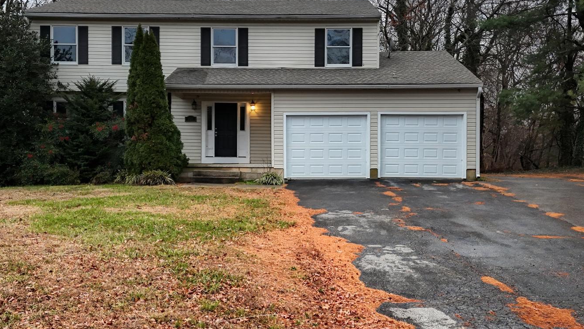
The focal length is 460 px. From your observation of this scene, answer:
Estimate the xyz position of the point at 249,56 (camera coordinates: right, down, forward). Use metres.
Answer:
(-1.47, -3.69, 15.82)

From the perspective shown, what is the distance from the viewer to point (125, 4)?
17.1 m

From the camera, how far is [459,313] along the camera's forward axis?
4360 mm

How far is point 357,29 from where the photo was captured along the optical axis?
15.5 meters

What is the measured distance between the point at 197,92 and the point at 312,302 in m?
10.9

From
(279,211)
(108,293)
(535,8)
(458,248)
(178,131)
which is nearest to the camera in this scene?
(108,293)

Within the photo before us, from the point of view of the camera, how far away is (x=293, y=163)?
14.2 m

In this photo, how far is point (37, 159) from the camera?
13.2m

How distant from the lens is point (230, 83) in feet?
46.2

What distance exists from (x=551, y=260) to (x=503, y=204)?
418cm

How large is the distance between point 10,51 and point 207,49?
232 inches

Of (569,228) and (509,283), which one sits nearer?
(509,283)

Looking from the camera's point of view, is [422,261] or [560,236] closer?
[422,261]

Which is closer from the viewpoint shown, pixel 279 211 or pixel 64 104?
pixel 279 211

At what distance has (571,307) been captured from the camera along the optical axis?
447 centimetres

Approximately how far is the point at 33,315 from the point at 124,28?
13762 mm

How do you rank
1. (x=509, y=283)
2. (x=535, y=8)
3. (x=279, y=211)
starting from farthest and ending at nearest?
(x=535, y=8) → (x=279, y=211) → (x=509, y=283)

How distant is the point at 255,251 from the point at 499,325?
2.88 meters

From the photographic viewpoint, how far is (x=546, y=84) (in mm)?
19550

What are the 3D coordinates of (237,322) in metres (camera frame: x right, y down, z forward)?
(-0.45, 1.31, 3.83)

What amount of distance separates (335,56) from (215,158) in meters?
5.33

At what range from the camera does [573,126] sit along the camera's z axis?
2179 centimetres

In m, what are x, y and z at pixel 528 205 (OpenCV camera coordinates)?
(4.93, 0.85, 9.69)
